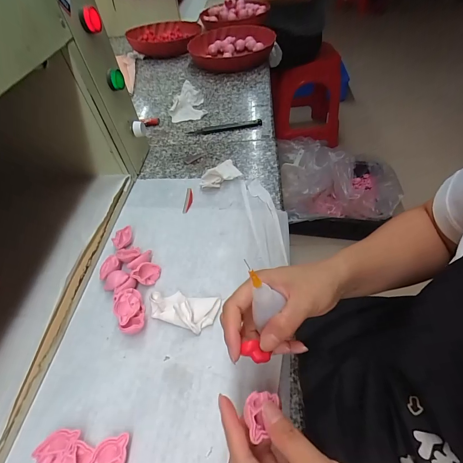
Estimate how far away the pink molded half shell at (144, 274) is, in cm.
35.7
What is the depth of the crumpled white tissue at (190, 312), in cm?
32.0
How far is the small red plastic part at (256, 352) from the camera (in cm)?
21.4
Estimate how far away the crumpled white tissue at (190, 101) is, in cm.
66.1
